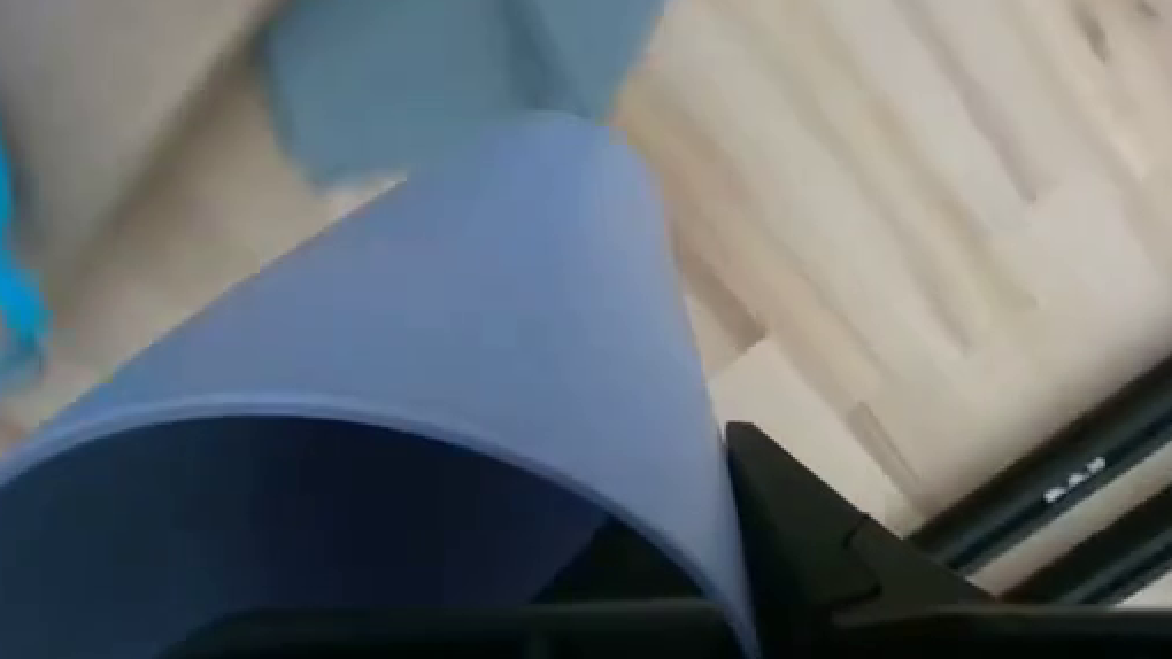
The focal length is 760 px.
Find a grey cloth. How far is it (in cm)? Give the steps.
Location: (467, 19)
Edges: (267, 43), (642, 43)
Apparent size = 642 - 267 = 375 px
Actual size ≈ 13.4 cm
Depth = focal length * actual size / apparent size = 760 * 13.4 / 375 = 27.2 cm
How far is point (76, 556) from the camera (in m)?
0.089
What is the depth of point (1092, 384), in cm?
31.7
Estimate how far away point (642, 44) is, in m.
0.270
